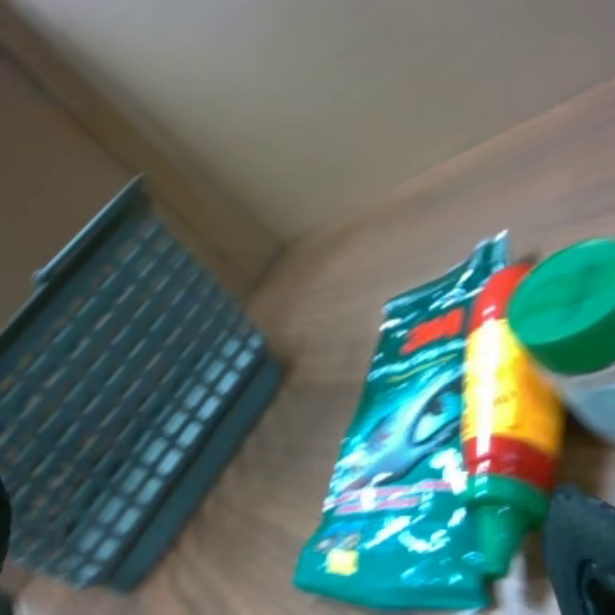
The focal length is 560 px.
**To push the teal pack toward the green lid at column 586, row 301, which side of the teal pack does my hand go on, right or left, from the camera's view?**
Left.

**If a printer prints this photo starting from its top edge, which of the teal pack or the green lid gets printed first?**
The green lid.

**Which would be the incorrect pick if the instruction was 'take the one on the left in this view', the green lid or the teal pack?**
The green lid.

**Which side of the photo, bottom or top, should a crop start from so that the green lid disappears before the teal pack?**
Top.

